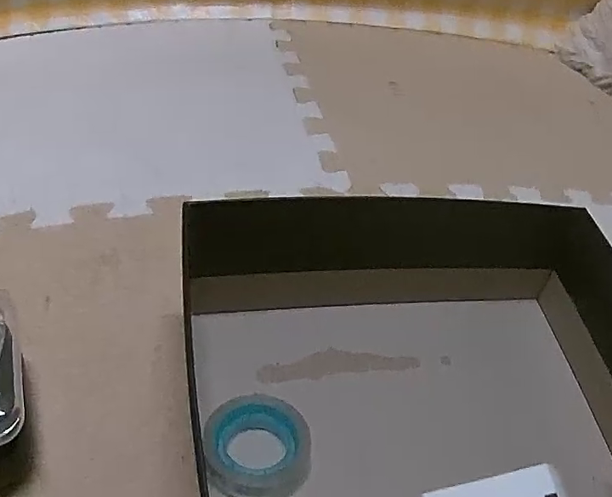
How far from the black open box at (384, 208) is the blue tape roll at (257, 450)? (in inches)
About 5 in.

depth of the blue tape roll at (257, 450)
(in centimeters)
About 25 cm.

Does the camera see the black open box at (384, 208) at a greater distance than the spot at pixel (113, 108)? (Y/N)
N.

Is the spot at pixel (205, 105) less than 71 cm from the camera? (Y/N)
Y.

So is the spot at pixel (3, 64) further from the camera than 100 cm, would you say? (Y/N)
N.

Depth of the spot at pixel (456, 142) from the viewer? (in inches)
About 18 in.

